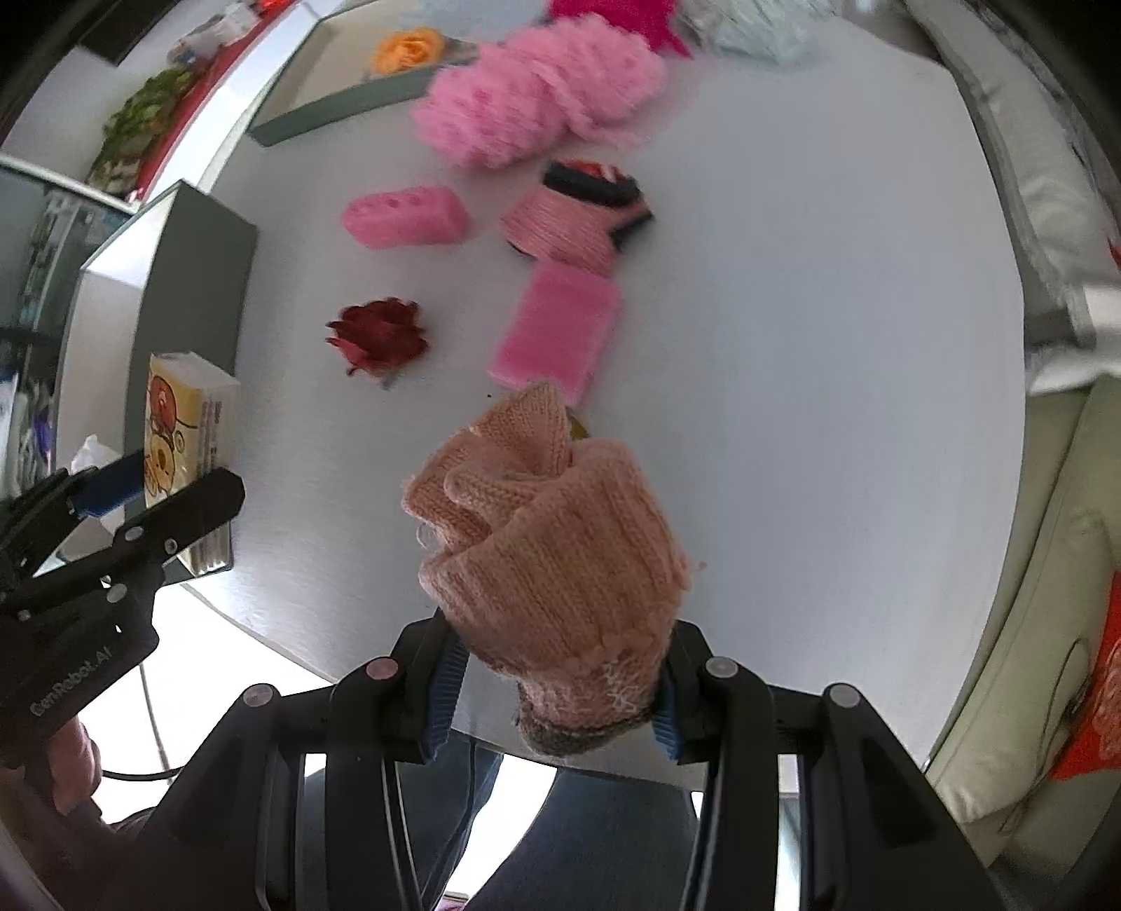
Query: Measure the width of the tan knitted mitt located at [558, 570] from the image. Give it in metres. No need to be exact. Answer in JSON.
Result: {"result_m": 0.04}
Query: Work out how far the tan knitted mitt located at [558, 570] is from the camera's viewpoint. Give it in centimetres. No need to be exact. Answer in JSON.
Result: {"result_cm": 7}
